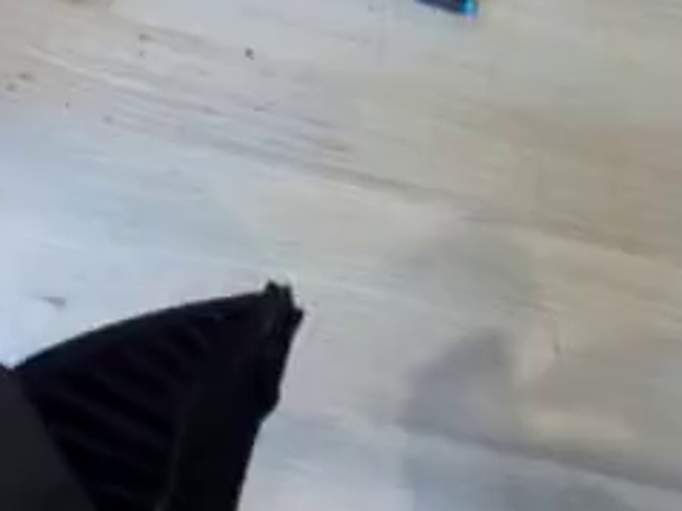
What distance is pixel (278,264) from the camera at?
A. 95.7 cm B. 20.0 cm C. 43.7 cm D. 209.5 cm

C

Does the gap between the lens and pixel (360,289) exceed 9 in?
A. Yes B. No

A

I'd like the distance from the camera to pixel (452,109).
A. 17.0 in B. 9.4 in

A

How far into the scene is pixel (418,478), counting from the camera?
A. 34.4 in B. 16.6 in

B

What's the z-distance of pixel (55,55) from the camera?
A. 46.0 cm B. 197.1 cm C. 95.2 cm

A

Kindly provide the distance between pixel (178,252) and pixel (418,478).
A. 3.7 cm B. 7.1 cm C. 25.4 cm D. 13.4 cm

D

